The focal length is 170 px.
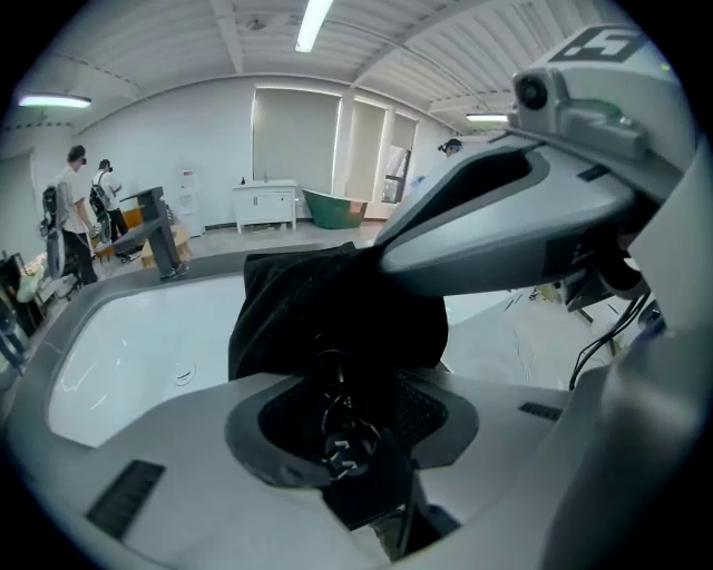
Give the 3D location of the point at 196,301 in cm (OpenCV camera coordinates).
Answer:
(-28.0, 3.5, 23.8)

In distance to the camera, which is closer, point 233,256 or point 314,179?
point 233,256

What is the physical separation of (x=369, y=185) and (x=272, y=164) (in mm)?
2078

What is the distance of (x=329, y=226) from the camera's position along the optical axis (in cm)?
299.5

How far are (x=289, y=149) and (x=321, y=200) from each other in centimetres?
121.8

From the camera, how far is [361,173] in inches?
128.64

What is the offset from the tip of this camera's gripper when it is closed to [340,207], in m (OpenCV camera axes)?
(-0.219, -1.355, 2.697)

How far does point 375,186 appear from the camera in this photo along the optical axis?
357.2 cm

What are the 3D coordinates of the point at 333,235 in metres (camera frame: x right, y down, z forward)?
(-0.318, -0.788, 2.793)

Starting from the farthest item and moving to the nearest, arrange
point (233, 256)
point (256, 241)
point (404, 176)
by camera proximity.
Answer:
point (404, 176)
point (256, 241)
point (233, 256)

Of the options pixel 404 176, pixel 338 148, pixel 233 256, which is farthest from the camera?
pixel 404 176

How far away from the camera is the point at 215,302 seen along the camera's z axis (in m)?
0.246

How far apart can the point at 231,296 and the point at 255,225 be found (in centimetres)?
313.6

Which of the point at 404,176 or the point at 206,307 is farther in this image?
the point at 404,176

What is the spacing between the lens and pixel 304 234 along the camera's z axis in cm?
267.5

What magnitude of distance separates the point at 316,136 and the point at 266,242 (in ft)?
7.274

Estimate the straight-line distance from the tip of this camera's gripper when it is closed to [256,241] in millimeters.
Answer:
2710

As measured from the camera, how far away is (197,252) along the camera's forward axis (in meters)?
1.891

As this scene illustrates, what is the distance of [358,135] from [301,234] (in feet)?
7.800

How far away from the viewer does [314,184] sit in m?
3.040

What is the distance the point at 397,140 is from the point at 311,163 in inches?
80.96

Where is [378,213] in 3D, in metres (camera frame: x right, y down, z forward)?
(0.643, -1.711, 3.997)

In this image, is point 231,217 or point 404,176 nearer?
point 231,217

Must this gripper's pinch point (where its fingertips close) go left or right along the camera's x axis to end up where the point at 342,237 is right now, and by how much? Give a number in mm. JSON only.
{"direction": "left", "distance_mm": 171}

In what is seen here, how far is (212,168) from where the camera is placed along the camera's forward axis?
2.040 m

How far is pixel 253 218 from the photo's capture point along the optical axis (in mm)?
2466
